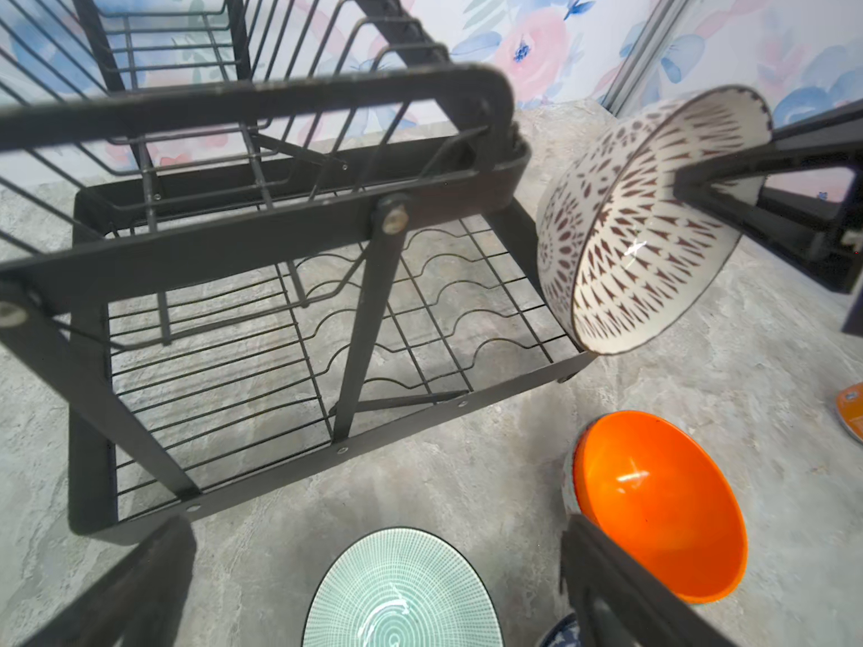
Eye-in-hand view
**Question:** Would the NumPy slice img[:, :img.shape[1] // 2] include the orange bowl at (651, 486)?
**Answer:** No

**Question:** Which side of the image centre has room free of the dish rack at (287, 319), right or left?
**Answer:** Right

